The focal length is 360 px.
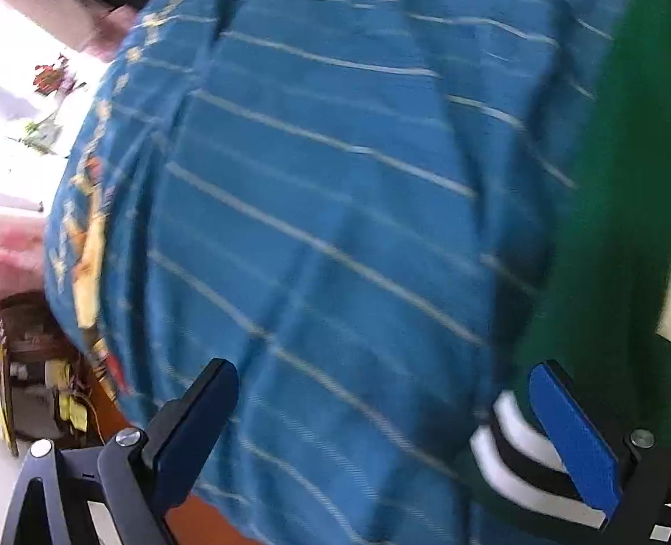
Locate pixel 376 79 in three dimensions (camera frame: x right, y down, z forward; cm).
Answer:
(2.3, -11.7, 19.4)

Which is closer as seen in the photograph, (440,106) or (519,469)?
(519,469)

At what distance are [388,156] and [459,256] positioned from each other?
0.220 ft

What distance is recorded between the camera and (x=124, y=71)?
33.2cm

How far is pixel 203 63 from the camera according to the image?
10.49 inches

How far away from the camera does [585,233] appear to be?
0.13 metres

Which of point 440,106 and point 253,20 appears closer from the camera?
point 440,106

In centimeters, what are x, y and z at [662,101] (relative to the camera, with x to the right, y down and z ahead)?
(17.0, -9.0, 11.1)

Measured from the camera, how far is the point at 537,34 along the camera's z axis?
0.499 feet

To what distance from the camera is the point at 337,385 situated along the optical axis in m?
0.17

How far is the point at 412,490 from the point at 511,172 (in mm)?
163

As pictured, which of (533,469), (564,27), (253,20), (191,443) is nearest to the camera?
(191,443)

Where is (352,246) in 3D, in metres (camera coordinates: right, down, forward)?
(0.009, -0.014, 0.187)

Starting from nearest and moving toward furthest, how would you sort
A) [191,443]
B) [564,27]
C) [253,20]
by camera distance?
[191,443] → [564,27] → [253,20]

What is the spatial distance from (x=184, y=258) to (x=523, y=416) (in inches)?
8.82

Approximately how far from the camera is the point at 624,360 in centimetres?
11.3

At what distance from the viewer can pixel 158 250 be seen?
24.6cm

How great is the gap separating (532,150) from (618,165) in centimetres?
4.5

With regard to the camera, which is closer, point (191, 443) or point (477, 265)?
point (191, 443)

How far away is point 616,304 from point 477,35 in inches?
6.83

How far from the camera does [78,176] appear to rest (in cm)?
32.5

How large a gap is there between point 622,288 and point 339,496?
17.1 centimetres

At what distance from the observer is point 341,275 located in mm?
187
